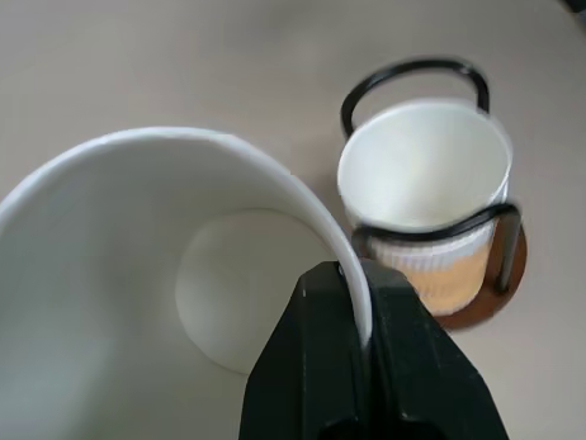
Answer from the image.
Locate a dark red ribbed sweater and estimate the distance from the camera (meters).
I can't find the dark red ribbed sweater in this picture.
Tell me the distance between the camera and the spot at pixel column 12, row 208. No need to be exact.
I'd say 0.07 m.
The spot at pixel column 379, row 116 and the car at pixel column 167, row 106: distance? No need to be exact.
The camera can't see the car from here.
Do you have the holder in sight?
yes
